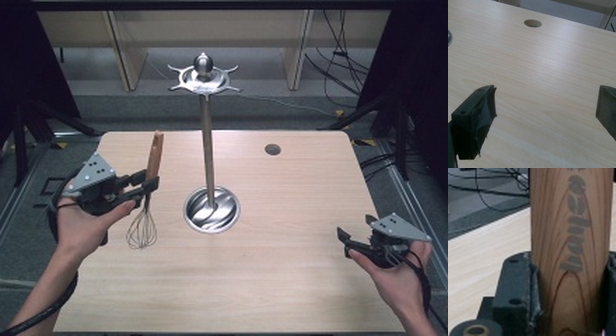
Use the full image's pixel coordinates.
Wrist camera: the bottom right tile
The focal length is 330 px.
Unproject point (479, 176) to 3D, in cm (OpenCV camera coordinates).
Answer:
(-39.0, -55.9, 245.0)

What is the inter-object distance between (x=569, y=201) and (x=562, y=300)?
28 mm

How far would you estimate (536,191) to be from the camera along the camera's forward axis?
0.096 m

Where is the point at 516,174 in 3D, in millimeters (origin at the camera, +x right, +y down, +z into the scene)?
(-107, -557, 2386)

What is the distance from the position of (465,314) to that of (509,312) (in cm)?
36.2

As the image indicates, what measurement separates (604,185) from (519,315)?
4.4cm

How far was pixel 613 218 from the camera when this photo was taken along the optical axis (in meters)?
0.619

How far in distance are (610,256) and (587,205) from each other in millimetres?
27

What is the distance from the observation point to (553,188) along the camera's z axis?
0.092 metres

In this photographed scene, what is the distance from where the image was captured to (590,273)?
9.4cm

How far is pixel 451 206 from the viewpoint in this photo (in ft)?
6.748

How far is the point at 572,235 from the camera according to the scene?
0.093 meters

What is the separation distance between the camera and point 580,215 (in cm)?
9.2

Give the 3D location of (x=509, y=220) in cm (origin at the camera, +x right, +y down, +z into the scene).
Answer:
(-4.2, -5.9, 61.5)

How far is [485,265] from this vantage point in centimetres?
50.4

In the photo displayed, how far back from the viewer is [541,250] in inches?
3.79
